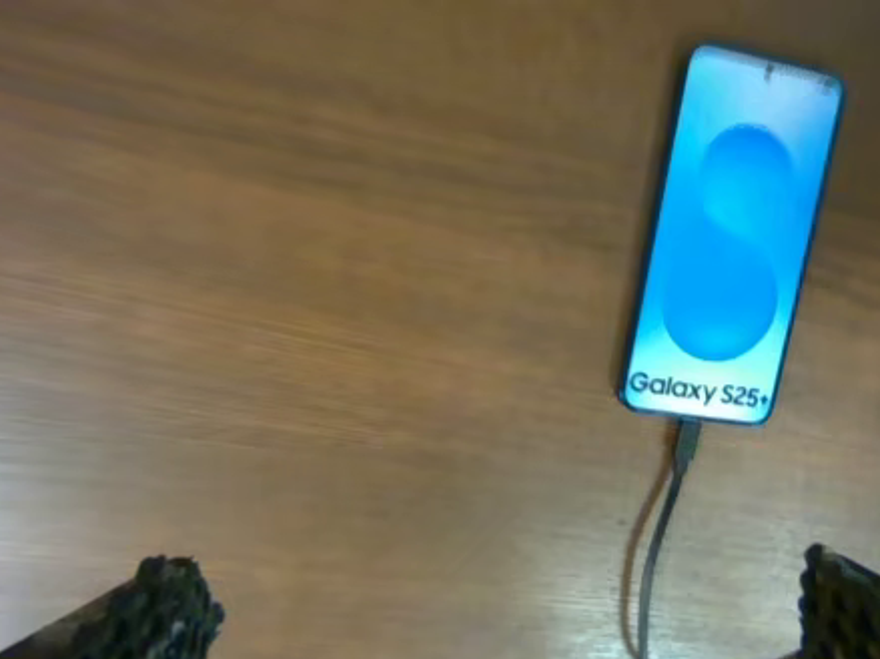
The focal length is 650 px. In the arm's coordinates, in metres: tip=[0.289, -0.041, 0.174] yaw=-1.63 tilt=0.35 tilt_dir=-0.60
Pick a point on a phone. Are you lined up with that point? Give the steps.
Phone: at (758, 113)
Where the gripper would land: (429, 371)
Error right in the image: about 0.140 m
Error up in the image: about 0.109 m
Image right, in the arm's axes = (cos(yaw), sin(yaw)) = (cos(-1.63), sin(-1.63)) = (-0.059, -0.998)
Image up, in the arm's axes = (-sin(yaw), cos(yaw)) = (0.998, -0.059)
Move = error right * image right + error up * image up = 0.140 * (-0.059, -0.998) + 0.109 * (0.998, -0.059) = (0.101, -0.146) m
New position = tip + move = (0.289, -0.041) + (0.101, -0.146) = (0.390, -0.187) m
Distance to move = sqrt(0.101^2 + (-0.146)^2) = 0.178 m
Lined up (within 0.02 m)? 0.178 >= 0.02, so no
